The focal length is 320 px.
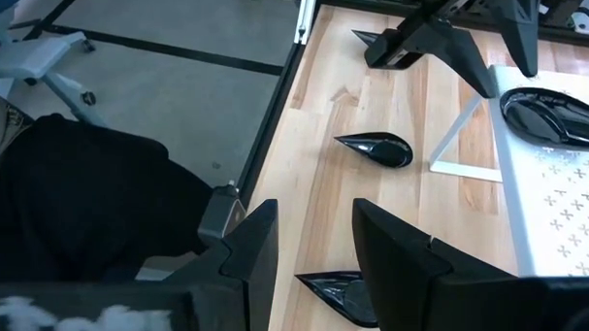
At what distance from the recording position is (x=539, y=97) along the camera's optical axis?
0.230m

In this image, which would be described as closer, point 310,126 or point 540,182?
point 540,182

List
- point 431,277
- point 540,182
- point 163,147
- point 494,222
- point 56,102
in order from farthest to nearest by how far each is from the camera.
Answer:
point 56,102, point 163,147, point 494,222, point 540,182, point 431,277

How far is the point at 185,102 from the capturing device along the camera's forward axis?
57.34 inches

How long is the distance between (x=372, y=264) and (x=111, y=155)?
0.619 metres

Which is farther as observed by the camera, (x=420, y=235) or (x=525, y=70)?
(x=525, y=70)

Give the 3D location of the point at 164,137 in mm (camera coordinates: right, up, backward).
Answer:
(-559, 121, -1358)

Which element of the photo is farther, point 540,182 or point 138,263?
point 138,263

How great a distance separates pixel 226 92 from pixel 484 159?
127.9 cm

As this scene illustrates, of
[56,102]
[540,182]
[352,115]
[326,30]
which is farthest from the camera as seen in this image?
[56,102]

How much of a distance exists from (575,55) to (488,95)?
39.1 centimetres

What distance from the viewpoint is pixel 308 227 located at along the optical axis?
340mm

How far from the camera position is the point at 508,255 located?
1.069 feet

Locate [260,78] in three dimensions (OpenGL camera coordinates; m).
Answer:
(-0.165, 0.424, -1.536)

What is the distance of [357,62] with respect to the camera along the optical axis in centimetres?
46.6

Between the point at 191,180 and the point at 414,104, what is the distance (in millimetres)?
413

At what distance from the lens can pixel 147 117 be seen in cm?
141.2

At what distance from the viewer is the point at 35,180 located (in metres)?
0.530

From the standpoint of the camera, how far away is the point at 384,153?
0.374 m

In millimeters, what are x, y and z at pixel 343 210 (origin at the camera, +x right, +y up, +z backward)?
(53, -49, -350)

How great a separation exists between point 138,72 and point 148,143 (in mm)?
1092

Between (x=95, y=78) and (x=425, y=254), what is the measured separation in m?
1.826

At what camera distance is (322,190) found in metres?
0.362
